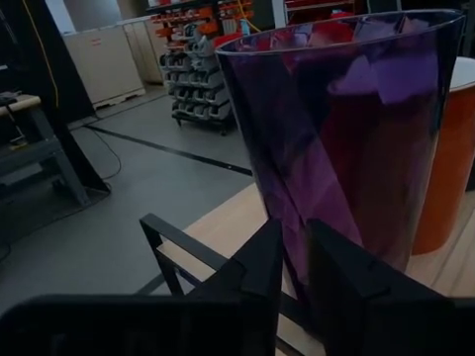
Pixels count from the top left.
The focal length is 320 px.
The TCP, moving up or down in the tool frame to center on the purple tumbler at pixel [338, 82], needs to go 0.05m up.
Counting only the direction the gripper points, the orange mug at pixel [470, 87] is ahead of the jaw tips by 0.07m.
Lining up the fingers on the orange mug at pixel [470, 87] means moving them 0.09m to the right and 0.04m up.
The off-center distance of the purple tumbler at pixel [338, 82] from the gripper centerline is 0.01m to the right.
